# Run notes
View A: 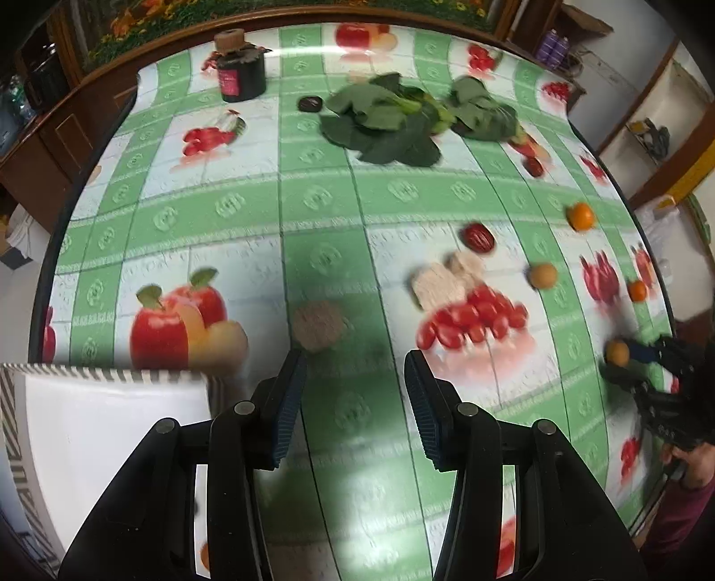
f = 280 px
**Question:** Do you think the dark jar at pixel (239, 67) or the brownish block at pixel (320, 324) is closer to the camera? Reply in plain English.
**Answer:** Out of the dark jar at pixel (239, 67) and the brownish block at pixel (320, 324), closest to the camera is the brownish block.

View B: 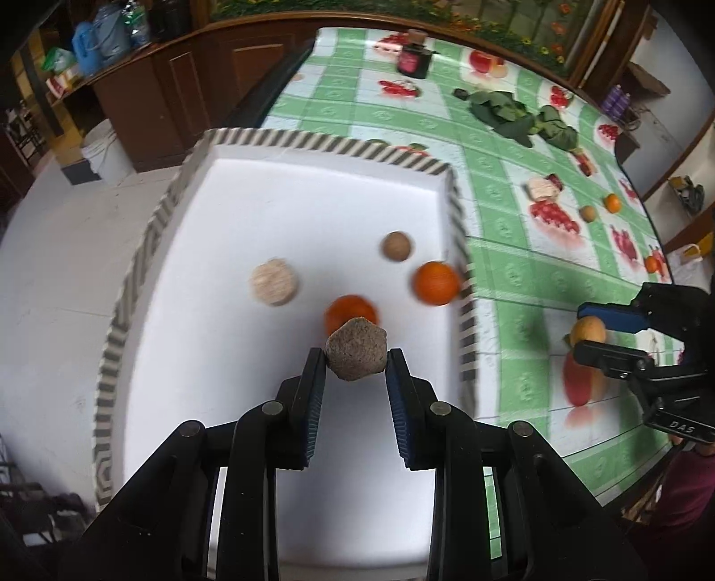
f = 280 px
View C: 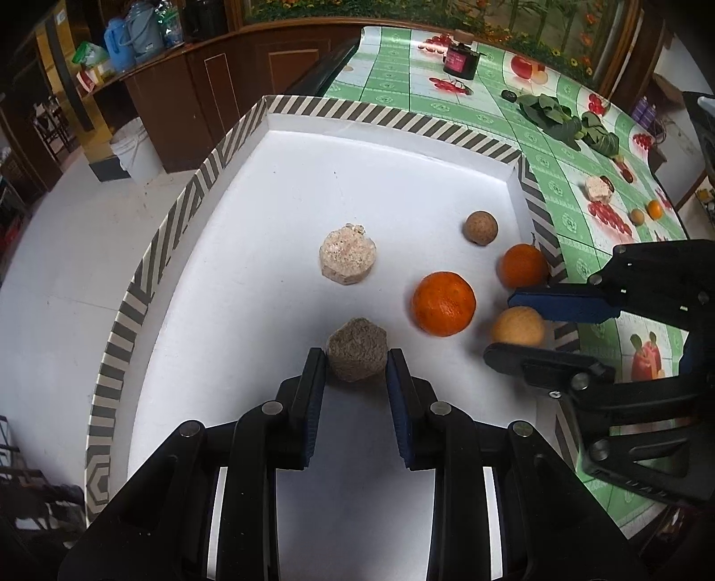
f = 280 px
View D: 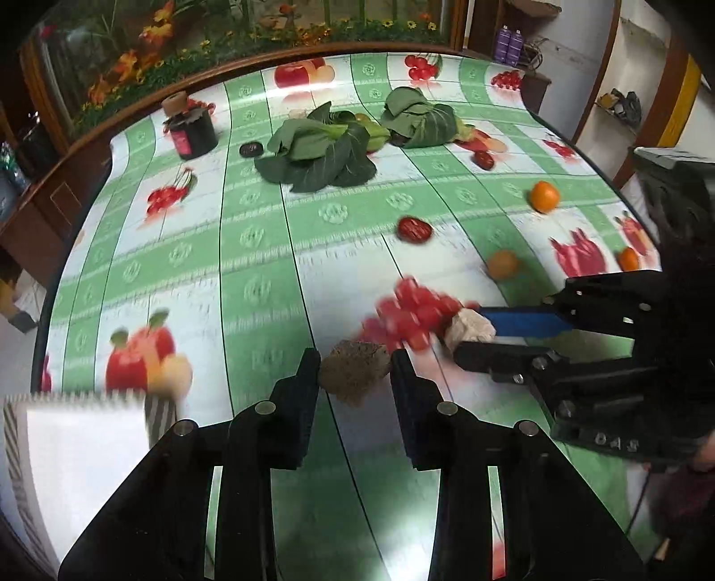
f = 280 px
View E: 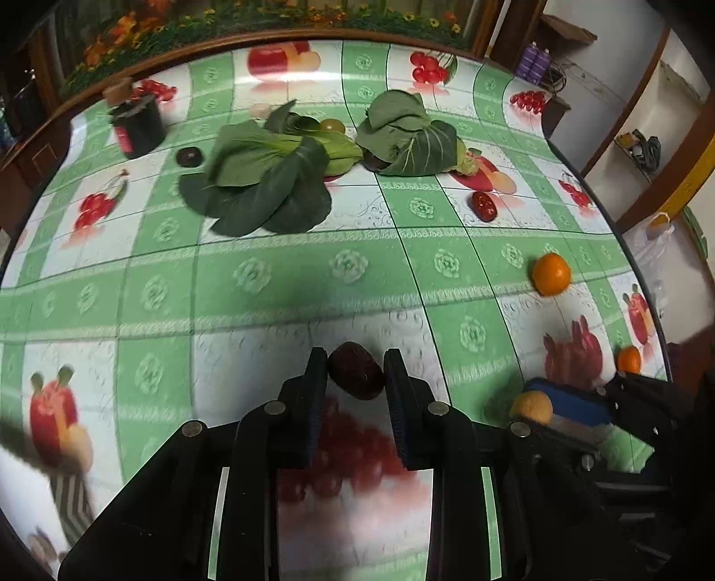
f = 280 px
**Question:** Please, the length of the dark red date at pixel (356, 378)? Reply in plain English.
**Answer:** The real-world length of the dark red date at pixel (356, 378) comes to approximately 0.028 meters.

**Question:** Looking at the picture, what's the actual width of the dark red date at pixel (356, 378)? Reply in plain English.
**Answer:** The dark red date at pixel (356, 378) measures 0.019 meters across.

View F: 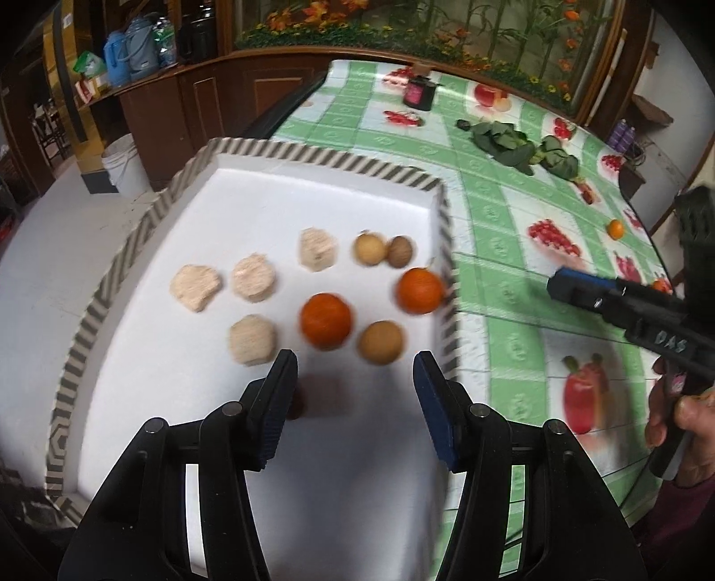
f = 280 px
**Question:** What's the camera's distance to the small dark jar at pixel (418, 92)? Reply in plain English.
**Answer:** The photo places the small dark jar at pixel (418, 92) at a depth of 0.383 meters.

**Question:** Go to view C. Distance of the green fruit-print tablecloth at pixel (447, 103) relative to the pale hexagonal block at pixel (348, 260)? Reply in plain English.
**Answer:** The vector from the pale hexagonal block at pixel (348, 260) to the green fruit-print tablecloth at pixel (447, 103) has a length of 0.294 meters.

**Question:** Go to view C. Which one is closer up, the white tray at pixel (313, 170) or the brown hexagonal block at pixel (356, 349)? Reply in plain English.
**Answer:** Between the white tray at pixel (313, 170) and the brown hexagonal block at pixel (356, 349), the one more in the foreground is the brown hexagonal block.

